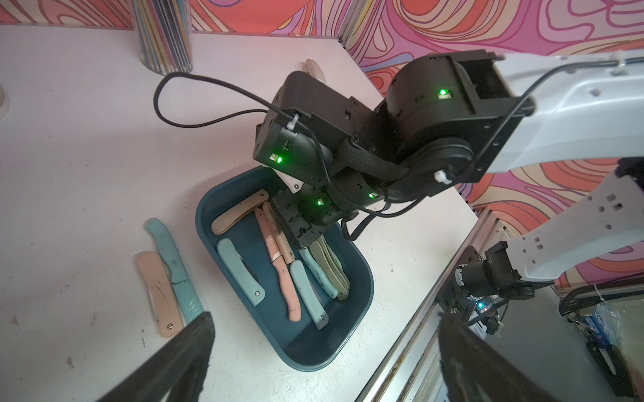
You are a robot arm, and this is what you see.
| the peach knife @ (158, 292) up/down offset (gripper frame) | down: 12.0 centimeters |
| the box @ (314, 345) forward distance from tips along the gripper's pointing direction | 11.5 centimeters |
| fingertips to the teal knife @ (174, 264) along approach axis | 14.9 centimeters |
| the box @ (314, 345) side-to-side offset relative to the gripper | left: 1.1 centimeters |
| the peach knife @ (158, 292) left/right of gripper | left |
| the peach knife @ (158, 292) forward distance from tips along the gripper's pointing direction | 12.2 centimeters |
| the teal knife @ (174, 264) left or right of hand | left |
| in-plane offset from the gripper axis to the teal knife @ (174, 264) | left: 18.1 centimeters / down: 10.4 centimeters |
